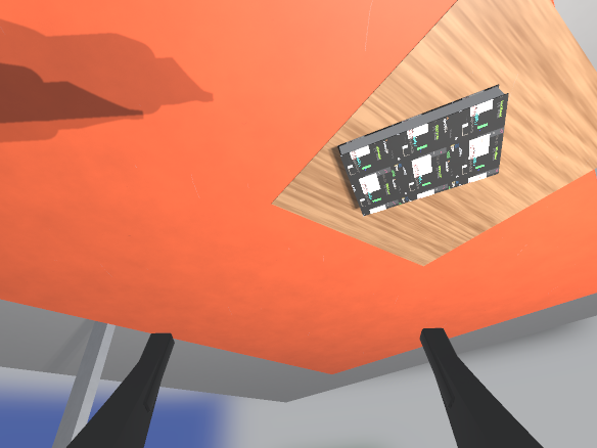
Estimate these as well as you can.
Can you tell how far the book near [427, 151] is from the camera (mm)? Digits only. 356
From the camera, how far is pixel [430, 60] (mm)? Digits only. 294
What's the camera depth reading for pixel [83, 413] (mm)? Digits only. 1690
